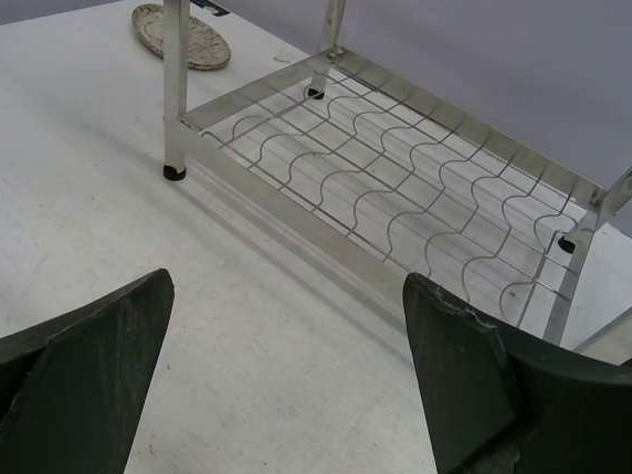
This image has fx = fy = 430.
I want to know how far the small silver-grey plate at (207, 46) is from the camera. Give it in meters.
approximately 0.63 meters

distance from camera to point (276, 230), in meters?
approximately 0.43 meters

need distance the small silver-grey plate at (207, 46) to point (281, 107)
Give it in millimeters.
approximately 166 millimeters

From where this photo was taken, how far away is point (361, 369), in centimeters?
approximately 35 centimeters

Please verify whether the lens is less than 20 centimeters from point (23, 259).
no

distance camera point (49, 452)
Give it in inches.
approximately 3 inches

